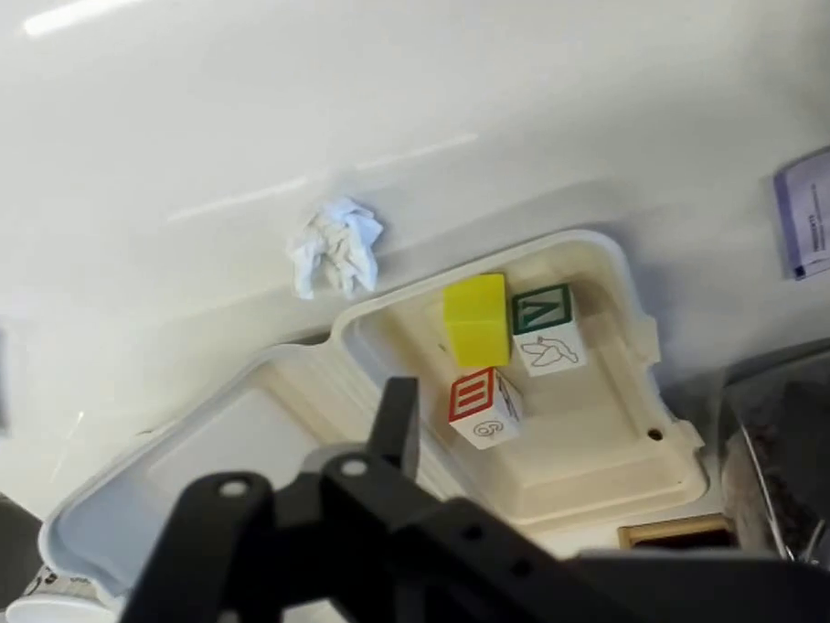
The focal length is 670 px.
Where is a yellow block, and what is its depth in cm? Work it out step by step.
Position in the image: (477, 321)
Opposite edges: (444, 323), (510, 319)
Apparent size = sqrt((510 - 444)^2 + (323 - 319)^2) = 66 px
Actual size ≈ 3.3 cm
Depth = focal length * actual size / apparent size = 670 * 3.3 / 66 = 33.5 cm
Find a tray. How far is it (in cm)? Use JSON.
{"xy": [590, 434], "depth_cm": 41.9}
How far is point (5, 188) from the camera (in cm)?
30.4
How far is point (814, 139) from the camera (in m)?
0.283
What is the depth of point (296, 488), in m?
0.117
